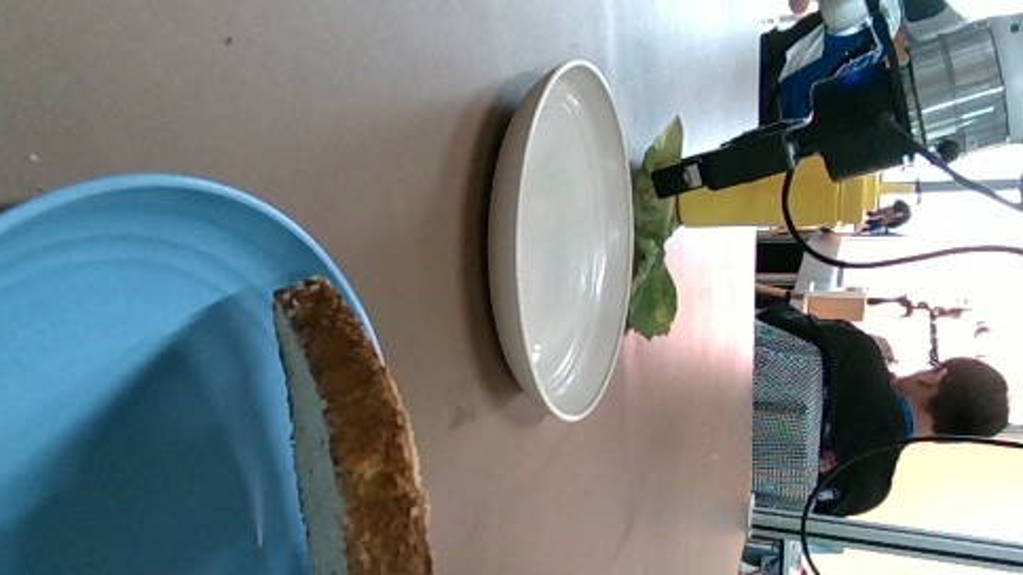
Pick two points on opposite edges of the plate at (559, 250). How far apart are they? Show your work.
True size ≈ 19.5 cm
Edges: (561, 66), (561, 417)
Size in the image = 417 - 66 = 351 px
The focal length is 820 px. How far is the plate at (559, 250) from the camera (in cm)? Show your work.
Depth = focal length · true size / size in the image = 820 · 19.5 / 351 = 45.6 cm
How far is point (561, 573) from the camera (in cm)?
55.1
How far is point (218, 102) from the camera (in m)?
0.24
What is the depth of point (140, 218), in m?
0.20
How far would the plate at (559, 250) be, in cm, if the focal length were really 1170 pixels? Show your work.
Depth = focal length · true size / size in the image = 1170 · 19.5 / 351 = 65.0 cm
